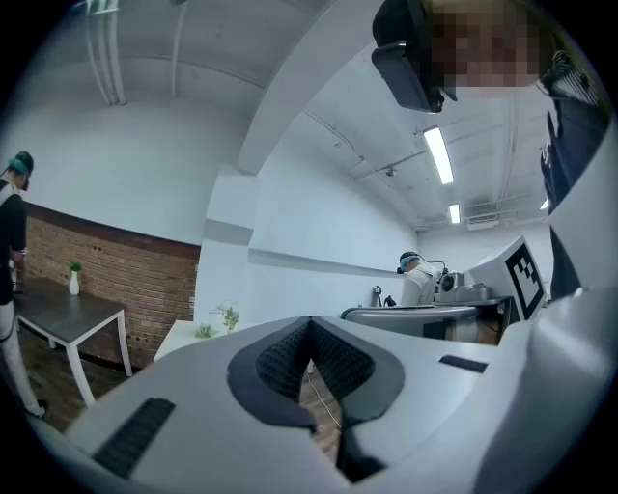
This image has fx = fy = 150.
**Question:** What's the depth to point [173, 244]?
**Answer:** About 3.4 feet

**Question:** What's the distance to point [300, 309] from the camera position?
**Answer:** About 5.7 feet

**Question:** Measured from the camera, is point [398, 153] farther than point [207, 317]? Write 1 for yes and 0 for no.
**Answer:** 1

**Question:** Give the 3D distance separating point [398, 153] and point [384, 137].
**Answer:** About 1.3 feet

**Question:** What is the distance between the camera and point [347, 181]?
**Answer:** About 7.6 feet

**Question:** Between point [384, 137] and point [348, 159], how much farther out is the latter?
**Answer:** About 1.4 feet

